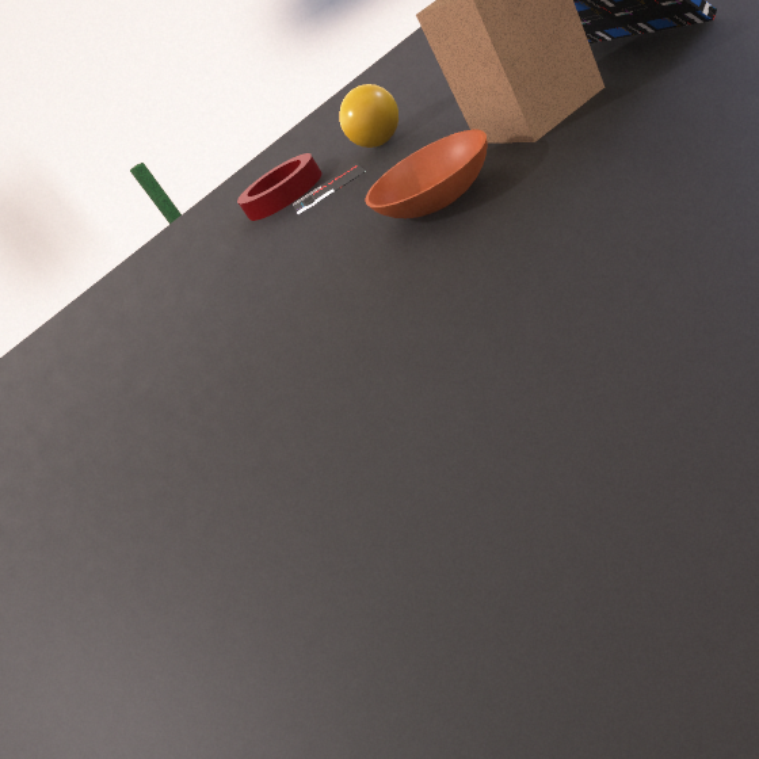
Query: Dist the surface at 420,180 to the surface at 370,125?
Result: 20 centimetres.
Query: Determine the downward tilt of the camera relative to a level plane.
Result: 29°.
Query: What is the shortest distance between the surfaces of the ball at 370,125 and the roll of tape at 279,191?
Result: 5 centimetres.
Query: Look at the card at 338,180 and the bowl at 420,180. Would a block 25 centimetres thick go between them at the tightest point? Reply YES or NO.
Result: NO.
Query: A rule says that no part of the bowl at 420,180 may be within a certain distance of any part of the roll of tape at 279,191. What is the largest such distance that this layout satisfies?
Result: 23 centimetres.
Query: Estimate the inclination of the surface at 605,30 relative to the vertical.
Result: 38°.
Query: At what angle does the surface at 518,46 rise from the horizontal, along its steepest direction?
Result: 90°.
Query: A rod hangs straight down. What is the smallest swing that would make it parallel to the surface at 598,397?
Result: 90°.
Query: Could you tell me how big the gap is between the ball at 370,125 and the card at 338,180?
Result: 2 centimetres.
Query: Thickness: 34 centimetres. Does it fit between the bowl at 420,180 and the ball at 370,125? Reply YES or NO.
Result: NO.
